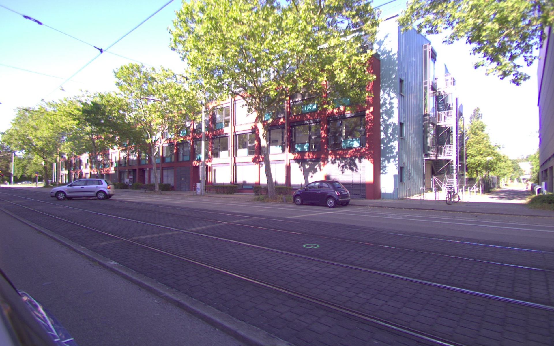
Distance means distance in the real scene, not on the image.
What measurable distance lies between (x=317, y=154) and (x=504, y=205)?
12.2 metres

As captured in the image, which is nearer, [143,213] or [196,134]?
[143,213]

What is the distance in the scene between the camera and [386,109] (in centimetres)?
2117

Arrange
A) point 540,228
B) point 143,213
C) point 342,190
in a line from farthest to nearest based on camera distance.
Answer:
point 342,190 → point 143,213 → point 540,228

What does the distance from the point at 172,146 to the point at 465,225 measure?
35.8 metres

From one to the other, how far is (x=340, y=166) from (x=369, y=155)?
2.45 meters

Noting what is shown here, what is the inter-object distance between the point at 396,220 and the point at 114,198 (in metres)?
19.8

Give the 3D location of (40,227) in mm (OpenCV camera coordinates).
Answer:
(-6927, 1611, 8590)

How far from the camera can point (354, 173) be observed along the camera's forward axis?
21.2 m

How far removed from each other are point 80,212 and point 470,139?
47.5m

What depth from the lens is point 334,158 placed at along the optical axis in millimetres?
22253

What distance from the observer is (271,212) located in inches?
533

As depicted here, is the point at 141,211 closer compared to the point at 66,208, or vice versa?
the point at 141,211

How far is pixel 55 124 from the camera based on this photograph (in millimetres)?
48179

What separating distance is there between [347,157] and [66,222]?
1749 centimetres

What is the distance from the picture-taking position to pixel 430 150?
2557 cm

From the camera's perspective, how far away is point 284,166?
25831 millimetres

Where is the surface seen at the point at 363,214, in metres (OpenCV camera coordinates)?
(4.03, 1.83, 12.79)

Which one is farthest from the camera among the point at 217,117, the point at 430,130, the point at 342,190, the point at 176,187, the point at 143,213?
the point at 176,187

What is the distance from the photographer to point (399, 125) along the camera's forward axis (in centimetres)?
2089

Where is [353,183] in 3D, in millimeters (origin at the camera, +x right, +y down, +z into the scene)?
(5916, 829, 21228)

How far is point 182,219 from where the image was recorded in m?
10.0

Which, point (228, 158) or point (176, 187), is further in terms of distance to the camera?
point (176, 187)
